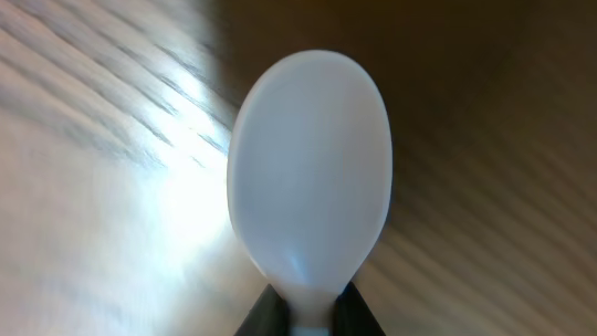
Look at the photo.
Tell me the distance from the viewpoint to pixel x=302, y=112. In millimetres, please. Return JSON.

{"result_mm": 75}

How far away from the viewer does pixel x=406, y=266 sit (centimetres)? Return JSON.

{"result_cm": 13.4}

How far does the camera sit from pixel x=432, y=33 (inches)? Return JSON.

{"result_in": 3.6}

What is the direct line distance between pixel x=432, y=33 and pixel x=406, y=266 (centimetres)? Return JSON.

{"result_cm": 8.4}

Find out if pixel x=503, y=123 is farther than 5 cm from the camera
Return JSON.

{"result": true}

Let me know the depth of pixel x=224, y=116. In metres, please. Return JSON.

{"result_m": 0.103}

